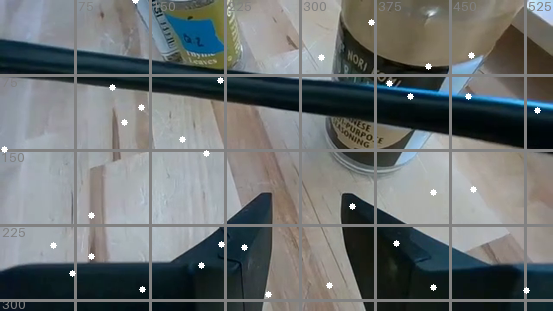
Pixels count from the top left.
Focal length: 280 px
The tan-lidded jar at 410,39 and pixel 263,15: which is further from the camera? pixel 263,15
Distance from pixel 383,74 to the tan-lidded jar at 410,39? 15 millimetres
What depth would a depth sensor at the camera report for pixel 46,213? 162 millimetres
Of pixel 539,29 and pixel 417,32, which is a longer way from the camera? pixel 539,29
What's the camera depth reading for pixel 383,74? 97 millimetres
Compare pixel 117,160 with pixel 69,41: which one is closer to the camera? pixel 117,160
